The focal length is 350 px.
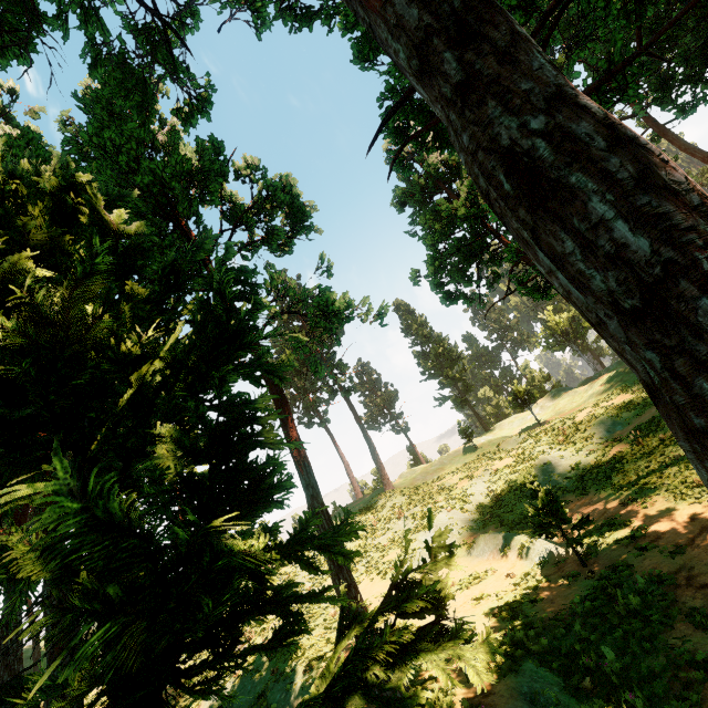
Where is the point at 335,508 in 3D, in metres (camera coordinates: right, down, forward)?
(-2.85, 24.10, 55.28)

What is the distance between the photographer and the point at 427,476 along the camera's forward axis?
1517 inches

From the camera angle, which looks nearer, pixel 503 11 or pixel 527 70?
pixel 527 70

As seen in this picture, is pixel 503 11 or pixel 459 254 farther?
pixel 459 254

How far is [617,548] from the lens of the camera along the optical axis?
12.5 m

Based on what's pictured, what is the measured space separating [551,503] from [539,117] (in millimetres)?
14086

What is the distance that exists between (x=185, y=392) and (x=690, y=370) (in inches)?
128

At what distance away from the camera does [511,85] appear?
210 cm

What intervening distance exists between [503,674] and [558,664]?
134cm

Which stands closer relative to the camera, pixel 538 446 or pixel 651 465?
pixel 651 465

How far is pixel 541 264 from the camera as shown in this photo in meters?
2.24

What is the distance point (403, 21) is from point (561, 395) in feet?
160

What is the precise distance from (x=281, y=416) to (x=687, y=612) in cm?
1168

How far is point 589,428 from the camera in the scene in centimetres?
2500

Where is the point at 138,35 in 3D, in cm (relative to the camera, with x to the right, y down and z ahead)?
(-615, -909, 1012)

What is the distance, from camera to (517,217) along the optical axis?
221cm

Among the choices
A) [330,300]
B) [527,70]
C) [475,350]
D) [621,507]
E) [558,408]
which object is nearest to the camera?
[527,70]

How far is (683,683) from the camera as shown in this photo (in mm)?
6805

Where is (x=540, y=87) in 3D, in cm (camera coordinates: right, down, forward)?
(109, -155, 206)

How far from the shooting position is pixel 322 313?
9.89 m

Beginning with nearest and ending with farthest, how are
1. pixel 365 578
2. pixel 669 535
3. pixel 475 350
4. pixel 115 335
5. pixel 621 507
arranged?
pixel 115 335, pixel 669 535, pixel 621 507, pixel 365 578, pixel 475 350

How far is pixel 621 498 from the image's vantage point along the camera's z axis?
52.2 ft

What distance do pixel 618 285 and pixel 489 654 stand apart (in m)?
3.57
